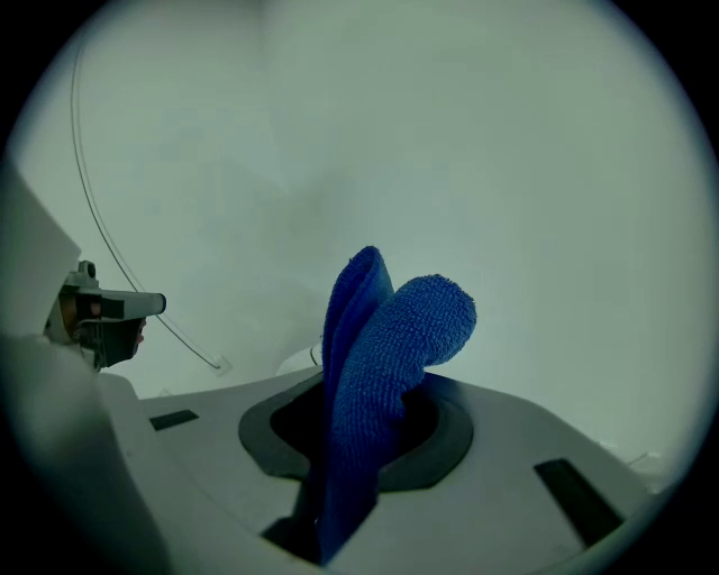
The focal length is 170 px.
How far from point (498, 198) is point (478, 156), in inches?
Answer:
roughly 3.6in
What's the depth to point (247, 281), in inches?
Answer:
Somewhere near 26.3in.
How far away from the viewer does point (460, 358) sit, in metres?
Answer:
I'd estimate 0.404m.
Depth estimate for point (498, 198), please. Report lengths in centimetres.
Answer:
Approximately 24.8cm.
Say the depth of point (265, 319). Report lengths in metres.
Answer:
Estimated at 0.756m.
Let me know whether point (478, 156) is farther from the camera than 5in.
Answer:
Yes.
